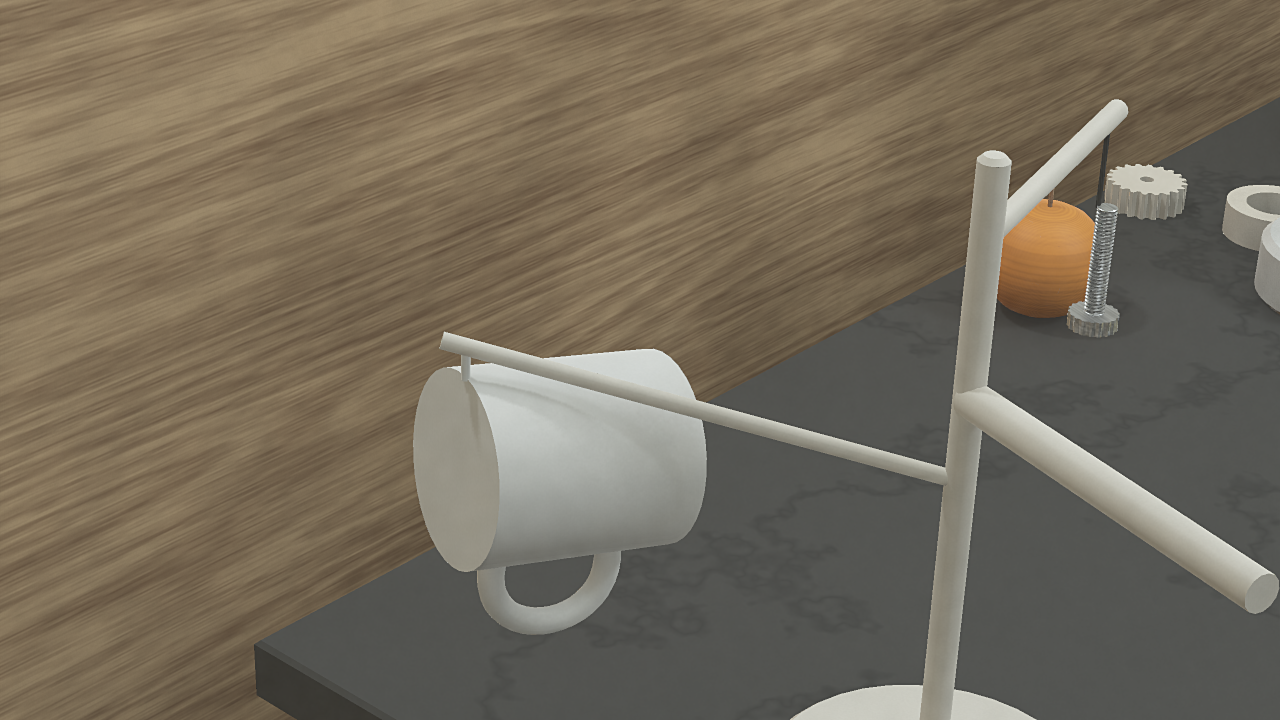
the bolt @ <1094, 307> distance from viewpoint	0.899 m
camera-nearest of the mug @ <554, 475> and the gear @ <1146, 191>	the mug
the spot at pixel <702, 456> or the spot at pixel <699, 398> in front	the spot at pixel <702, 456>
the spot at pixel <1158, 489> z distance from camera	1.111 m
